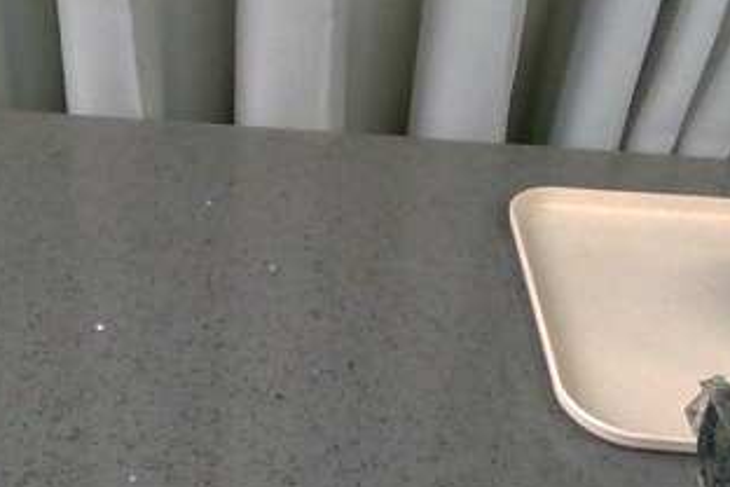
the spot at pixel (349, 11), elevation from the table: 95 millimetres
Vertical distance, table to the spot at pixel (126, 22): 83 millimetres
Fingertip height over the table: 246 millimetres
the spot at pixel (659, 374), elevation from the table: 0 millimetres
